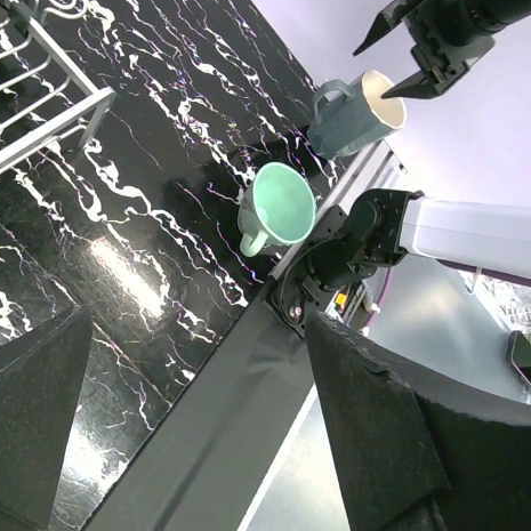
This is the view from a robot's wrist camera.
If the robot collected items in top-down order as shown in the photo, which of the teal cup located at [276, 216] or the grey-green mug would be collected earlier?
the grey-green mug

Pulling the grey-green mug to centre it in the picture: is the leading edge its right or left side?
left

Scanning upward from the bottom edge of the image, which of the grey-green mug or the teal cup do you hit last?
the grey-green mug

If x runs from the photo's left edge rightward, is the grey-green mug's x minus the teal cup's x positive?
yes

